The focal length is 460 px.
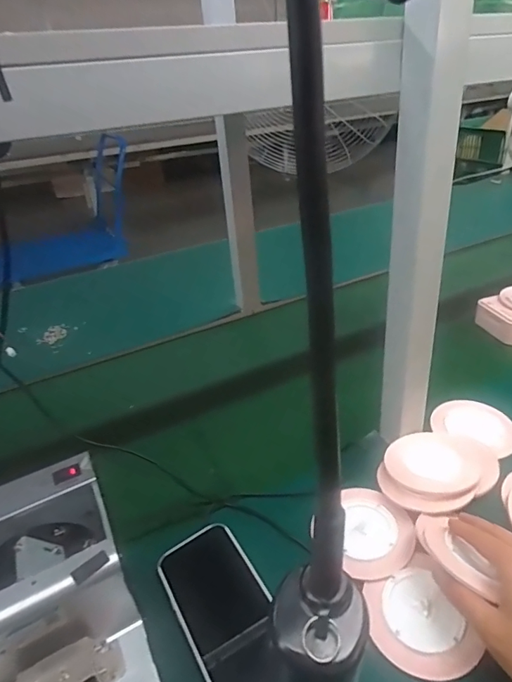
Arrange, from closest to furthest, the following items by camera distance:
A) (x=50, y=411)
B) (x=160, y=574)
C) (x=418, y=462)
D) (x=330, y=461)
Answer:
(x=330, y=461), (x=160, y=574), (x=418, y=462), (x=50, y=411)

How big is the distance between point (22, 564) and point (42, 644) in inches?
2.32

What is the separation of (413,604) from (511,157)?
5.030 ft

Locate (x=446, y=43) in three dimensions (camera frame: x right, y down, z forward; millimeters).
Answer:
(150, -235, 342)

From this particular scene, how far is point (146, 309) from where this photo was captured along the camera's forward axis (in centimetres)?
122.6

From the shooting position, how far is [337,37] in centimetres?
35.3

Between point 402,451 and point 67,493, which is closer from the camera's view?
point 67,493

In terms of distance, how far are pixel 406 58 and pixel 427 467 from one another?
40.3cm

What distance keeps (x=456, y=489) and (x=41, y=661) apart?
385 mm

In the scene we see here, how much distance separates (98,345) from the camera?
1143 mm

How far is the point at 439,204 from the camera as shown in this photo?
0.41 metres

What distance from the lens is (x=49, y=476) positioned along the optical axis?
388 millimetres

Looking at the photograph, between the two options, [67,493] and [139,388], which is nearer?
[67,493]

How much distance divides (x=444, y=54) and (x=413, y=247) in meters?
0.16

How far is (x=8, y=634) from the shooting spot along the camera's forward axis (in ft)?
0.99

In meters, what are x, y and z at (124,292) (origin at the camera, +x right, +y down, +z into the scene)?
(-0.326, -0.122, 1.153)

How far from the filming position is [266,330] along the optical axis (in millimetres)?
906

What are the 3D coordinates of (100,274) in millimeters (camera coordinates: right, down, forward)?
(-360, -157, 1075)

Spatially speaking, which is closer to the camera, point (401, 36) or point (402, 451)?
point (401, 36)

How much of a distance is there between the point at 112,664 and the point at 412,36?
0.52m

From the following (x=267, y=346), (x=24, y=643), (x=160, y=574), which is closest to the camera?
(x=24, y=643)

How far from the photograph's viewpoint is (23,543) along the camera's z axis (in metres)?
0.36

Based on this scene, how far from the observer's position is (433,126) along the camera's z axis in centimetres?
37.2
